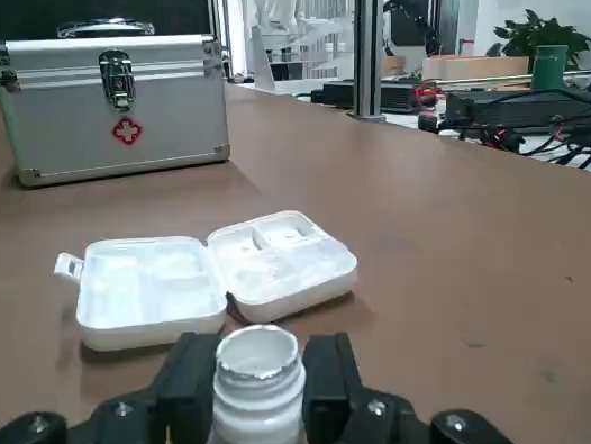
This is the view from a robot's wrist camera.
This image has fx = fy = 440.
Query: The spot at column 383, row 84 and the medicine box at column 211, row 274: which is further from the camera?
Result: Farther: the spot at column 383, row 84
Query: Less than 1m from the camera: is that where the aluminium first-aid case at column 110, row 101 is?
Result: yes
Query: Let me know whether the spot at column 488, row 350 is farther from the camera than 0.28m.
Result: no
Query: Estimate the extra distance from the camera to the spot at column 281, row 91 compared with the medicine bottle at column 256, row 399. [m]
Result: Depth difference is 1.346m.
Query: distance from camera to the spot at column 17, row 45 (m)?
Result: I'd estimate 0.442m.
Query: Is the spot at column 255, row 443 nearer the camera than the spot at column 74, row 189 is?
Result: yes
